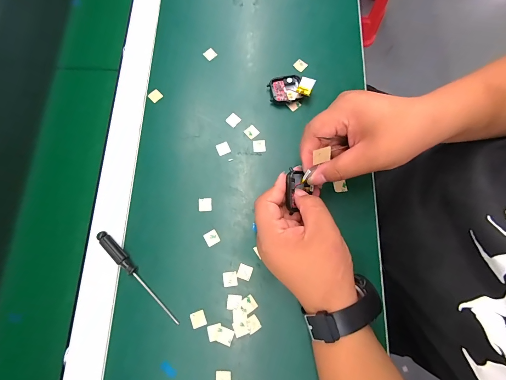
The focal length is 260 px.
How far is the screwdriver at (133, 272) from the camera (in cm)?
29.2
